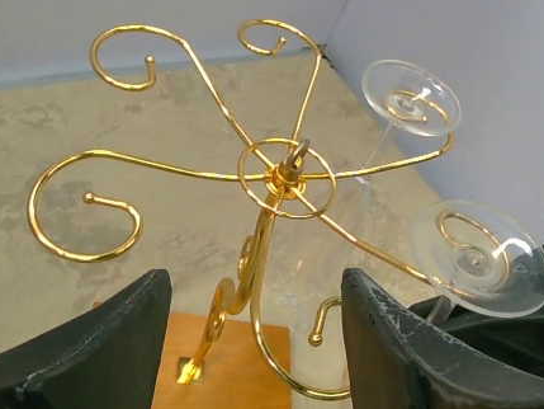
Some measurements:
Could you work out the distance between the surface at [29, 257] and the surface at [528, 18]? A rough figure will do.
Around 28 inches.
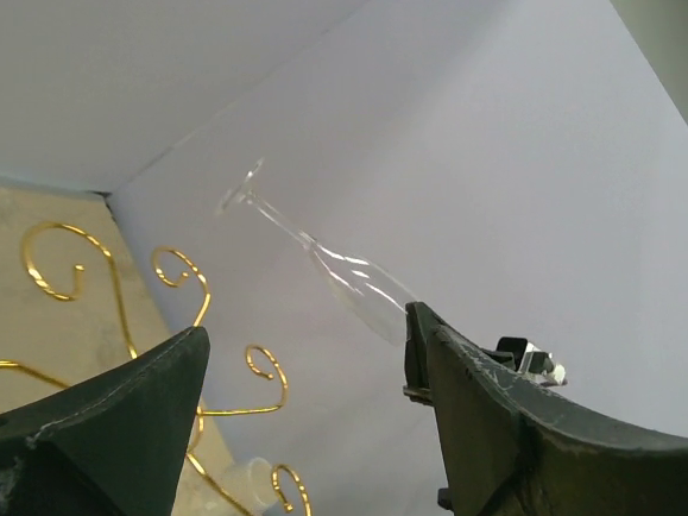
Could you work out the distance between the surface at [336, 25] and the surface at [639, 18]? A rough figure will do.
Around 60 inches.
